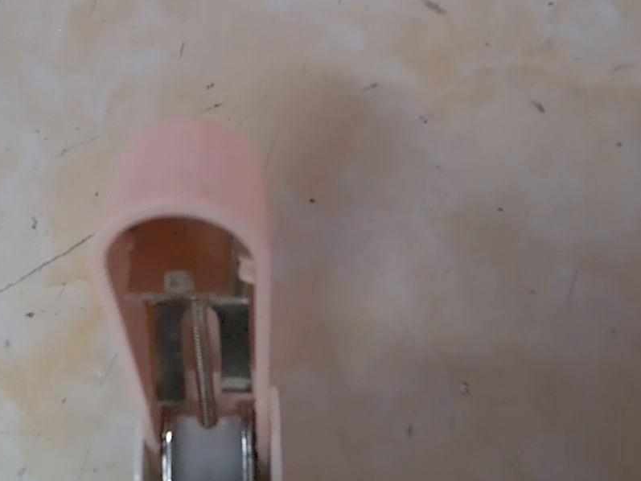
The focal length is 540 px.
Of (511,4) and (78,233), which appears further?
(511,4)

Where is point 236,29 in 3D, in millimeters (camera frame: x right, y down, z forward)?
(-22, -50, 138)

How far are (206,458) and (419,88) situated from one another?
0.311 feet

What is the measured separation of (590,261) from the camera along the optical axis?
0.137 metres

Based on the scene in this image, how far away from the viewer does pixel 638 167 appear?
142mm

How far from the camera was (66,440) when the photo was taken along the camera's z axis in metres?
0.114

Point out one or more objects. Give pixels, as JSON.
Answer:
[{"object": "pale pink stapler", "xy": [189, 193]}]

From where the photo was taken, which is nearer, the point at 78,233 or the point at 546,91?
the point at 78,233

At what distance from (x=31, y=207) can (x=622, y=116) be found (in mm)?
142

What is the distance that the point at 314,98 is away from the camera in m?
0.137

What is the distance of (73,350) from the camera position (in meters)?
0.118

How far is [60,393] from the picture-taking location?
11.5cm

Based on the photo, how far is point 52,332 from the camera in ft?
0.386

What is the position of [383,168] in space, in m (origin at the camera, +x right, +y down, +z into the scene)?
(0.013, -0.016, 0.135)

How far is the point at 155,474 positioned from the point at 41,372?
42 millimetres

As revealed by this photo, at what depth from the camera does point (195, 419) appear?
3.65 inches

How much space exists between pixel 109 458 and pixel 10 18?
0.358 feet
